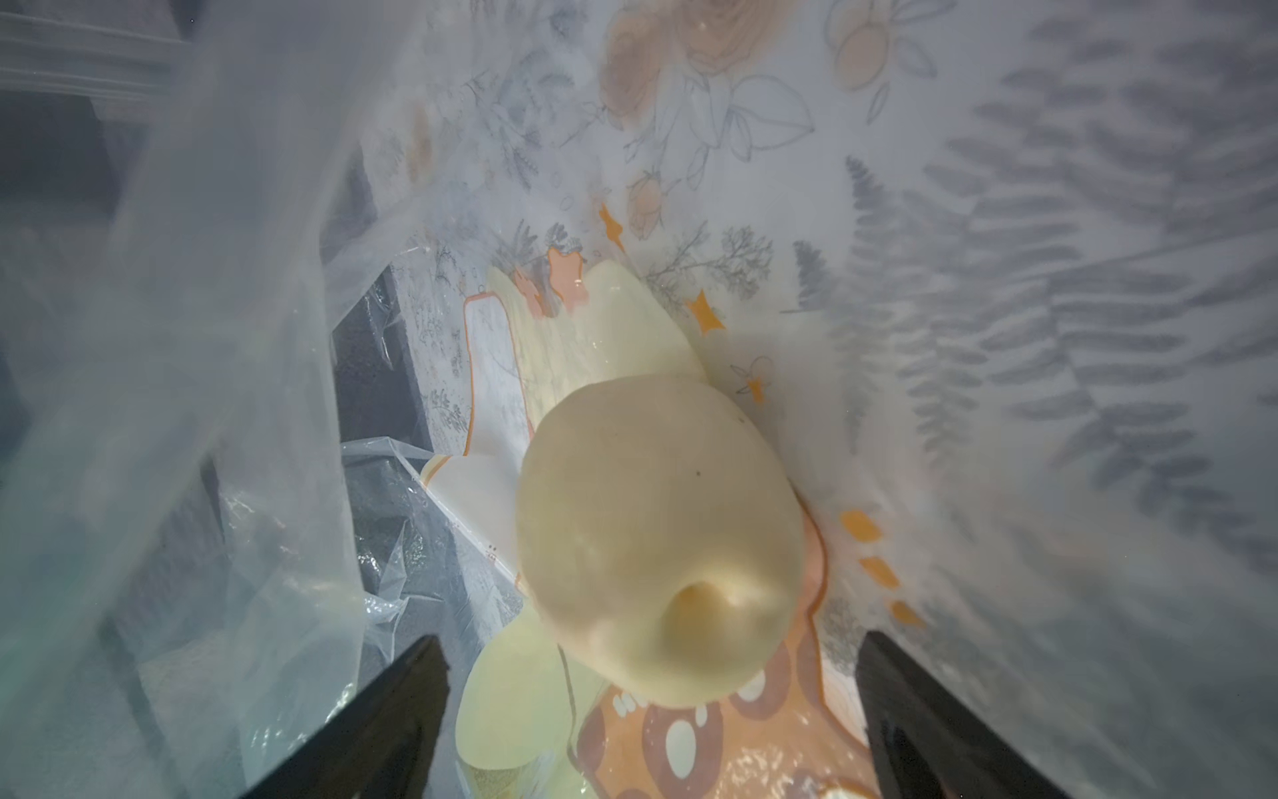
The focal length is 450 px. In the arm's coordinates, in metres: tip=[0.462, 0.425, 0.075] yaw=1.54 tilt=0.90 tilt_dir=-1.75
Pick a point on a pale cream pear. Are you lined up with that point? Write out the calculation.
Pale cream pear: at (657, 540)
Going straight down, the gripper lands at: (729, 600)
Error right in the image ≈ -0.010 m
Error up in the image ≈ 0.018 m
Image right, in the arm's axes = (cos(yaw), sin(yaw)) = (cos(1.54), sin(1.54)) = (0.031, 1.000)
Image up, in the arm's axes = (-sin(yaw), cos(yaw)) = (-1.000, 0.031)
Move = error right · image right + error up · image up = -0.010 · (0.031, 1.000) + 0.018 · (-1.000, 0.031) = (-0.018, -0.009) m
New position = tip + move = (0.462, 0.425) + (-0.018, -0.009) = (0.444, 0.416) m
Length of the move = √((-0.018)² + (-0.009)²) = 0.02012 m
Lined up (within 0.02 m)? 0.02012 ≥ 0.02, so no
